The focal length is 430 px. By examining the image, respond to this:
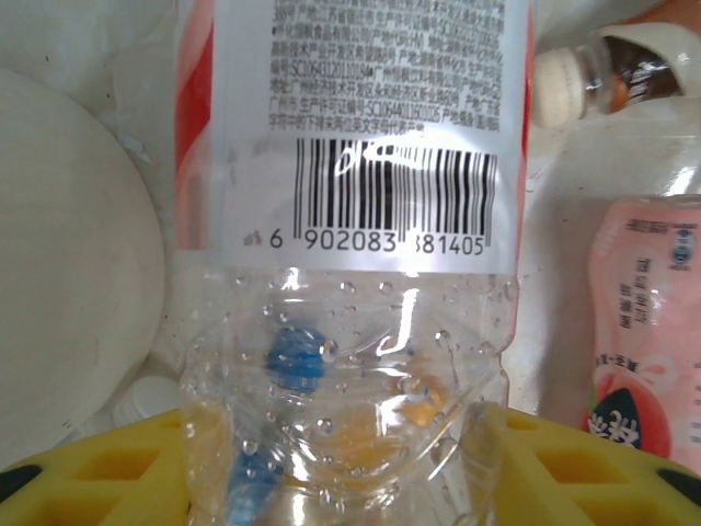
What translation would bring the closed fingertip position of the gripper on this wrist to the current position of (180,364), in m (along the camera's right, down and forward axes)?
(-0.099, 0.025, 0.165)

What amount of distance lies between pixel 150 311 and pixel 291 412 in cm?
20.1

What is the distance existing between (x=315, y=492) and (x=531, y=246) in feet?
0.645

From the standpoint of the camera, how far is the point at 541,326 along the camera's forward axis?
0.743ft

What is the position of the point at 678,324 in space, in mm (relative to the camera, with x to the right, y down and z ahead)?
(132, 23, 167)

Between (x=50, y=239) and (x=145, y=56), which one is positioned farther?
(x=145, y=56)

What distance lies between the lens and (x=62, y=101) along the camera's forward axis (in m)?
0.224

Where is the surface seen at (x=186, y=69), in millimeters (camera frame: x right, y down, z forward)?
(-22, -28, 60)

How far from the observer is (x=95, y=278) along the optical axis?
18.1 centimetres

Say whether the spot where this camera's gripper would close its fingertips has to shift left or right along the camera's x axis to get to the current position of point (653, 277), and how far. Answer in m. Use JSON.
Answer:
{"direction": "right", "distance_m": 0.121}

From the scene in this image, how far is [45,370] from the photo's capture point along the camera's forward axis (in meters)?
0.153

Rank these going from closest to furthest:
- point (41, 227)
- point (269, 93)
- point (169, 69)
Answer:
1. point (269, 93)
2. point (41, 227)
3. point (169, 69)

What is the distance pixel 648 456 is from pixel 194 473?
72 mm

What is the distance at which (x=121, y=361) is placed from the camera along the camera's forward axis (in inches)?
8.52

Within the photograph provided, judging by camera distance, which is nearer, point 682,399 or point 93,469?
point 93,469

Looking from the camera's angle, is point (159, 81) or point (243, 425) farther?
point (159, 81)

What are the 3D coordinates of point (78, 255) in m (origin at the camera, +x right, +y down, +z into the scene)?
(-0.107, -0.004, 0.173)

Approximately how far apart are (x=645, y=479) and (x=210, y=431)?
0.063 meters

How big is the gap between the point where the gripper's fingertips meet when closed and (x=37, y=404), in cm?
13.1

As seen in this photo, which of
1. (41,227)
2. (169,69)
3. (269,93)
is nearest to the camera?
(269,93)

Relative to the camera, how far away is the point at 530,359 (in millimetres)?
230

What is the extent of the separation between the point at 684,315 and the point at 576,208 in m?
0.072

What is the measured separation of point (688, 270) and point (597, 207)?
0.063 metres

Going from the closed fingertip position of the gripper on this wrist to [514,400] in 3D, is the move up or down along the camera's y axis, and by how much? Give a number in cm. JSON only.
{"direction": "down", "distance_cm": 3.9}

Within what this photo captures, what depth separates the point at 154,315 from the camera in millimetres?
241

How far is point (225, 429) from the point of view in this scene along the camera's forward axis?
62 mm

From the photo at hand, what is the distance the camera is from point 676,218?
0.527ft
